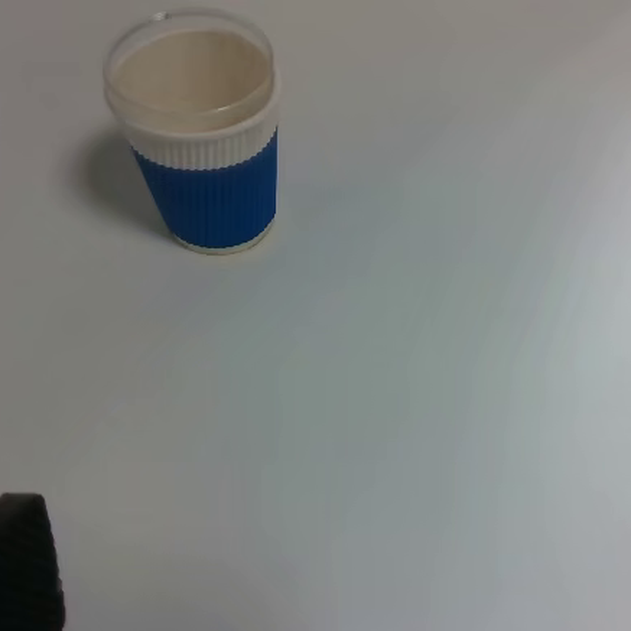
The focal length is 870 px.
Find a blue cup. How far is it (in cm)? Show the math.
Location: (202, 152)
Opposite edges: (122, 129), (277, 129)
Size in pixels = 277 − 122 = 155 px
Real size ≈ 7.0 cm
Depth = focal length × real size ÷ size in pixels = 870 × 7.0 ÷ 155 = 39.3 cm
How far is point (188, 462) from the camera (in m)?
0.395
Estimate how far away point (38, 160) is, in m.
0.499
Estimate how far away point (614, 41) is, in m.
0.594
